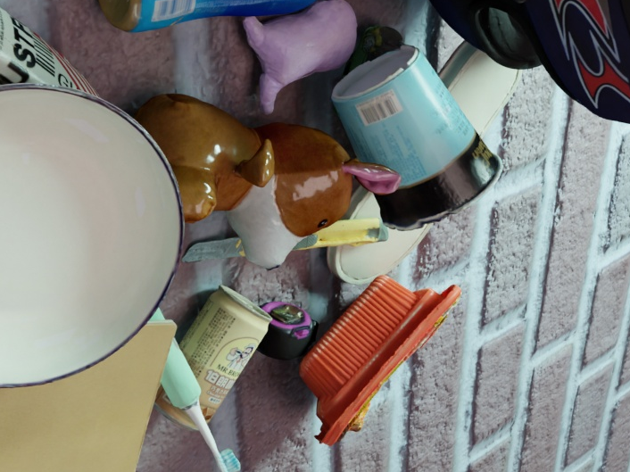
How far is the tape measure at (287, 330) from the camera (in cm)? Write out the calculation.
Edge pixels: (262, 339), (316, 339)
True size ≈ 4.9 cm
Size in pixels = 316 - 262 = 54 px
Focal length ≈ 820 px
Depth = focal length * true size / size in pixels = 820 * 4.9 / 54 = 74.4 cm
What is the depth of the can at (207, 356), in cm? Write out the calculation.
Edge pixels: (249, 299), (170, 419)
True size ≈ 12.4 cm
Size in pixels = sqrt((249 - 170)^2 + (419 - 299)^2) = 144 px
Depth = focal length * true size / size in pixels = 820 * 12.4 / 144 = 70.6 cm
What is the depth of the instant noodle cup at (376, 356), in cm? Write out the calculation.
Edge pixels: (454, 285), (327, 445)
True size ≈ 19.5 cm
Size in pixels = sqrt((454 - 327)^2 + (445 - 285)^2) = 204 px
Depth = focal length * true size / size in pixels = 820 * 19.5 / 204 = 78.4 cm
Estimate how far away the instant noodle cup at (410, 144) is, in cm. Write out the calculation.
Edge pixels: (381, 54), (452, 213)
True size ≈ 14.1 cm
Size in pixels = sqrt((452 - 381)^2 + (213 - 54)^2) = 174 px
Depth = focal length * true size / size in pixels = 820 * 14.1 / 174 = 66.4 cm
